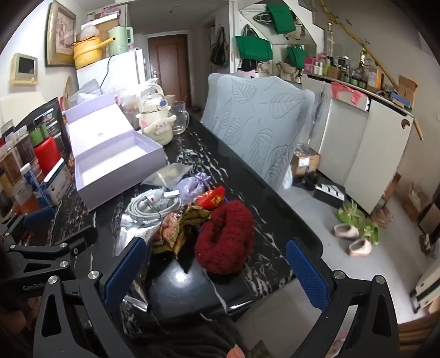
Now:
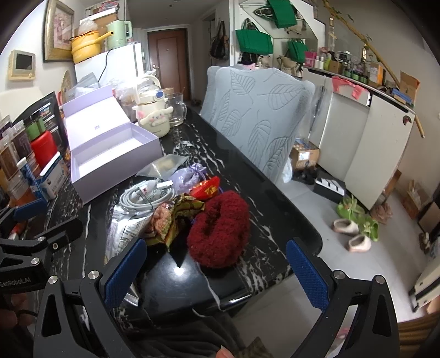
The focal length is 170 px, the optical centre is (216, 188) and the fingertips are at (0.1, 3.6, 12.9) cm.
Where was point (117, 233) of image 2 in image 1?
[126, 241]
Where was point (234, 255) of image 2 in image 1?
[240, 261]
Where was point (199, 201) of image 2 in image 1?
[205, 210]
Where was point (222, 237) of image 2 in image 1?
[228, 244]
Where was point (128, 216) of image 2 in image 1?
[137, 225]
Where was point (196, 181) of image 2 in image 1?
[201, 190]
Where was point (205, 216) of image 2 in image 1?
[212, 225]
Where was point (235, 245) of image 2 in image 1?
[241, 252]
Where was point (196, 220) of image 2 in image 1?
[203, 228]
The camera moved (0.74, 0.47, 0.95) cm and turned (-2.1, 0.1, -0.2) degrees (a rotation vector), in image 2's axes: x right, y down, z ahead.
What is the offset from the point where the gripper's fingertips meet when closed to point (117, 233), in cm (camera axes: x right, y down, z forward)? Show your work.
Same point in image 1: (126, 241)
Lens distortion: too large to triangulate
Depth ≈ 17.0 cm
Right of the camera ≈ -11.6 cm
Down from the camera ≈ 5.3 cm
Offset = (right, down, depth) - fingertips = (-11.6, 5.3, 17.0) - (0.1, 3.6, 12.9) = (-11.7, 1.7, 4.1) cm
Between the fingers? no
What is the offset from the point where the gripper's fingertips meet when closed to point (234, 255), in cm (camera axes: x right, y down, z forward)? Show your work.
Same point in image 1: (240, 261)
Lens distortion: small
With the camera's turn undone = (240, 261) rotated by (2.1, -0.1, 0.2) degrees = (239, 254)
Parallax in x = 239 - 234 = 5 px, too small to triangulate
Depth ≈ 18.4 cm
Right of the camera ≈ 2.1 cm
Down from the camera ≈ 7.8 cm
Offset = (right, down, depth) - fingertips = (2.1, 7.8, 18.4) - (0.1, 3.6, 12.9) = (2.0, 4.2, 5.5) cm
Between the fingers? no
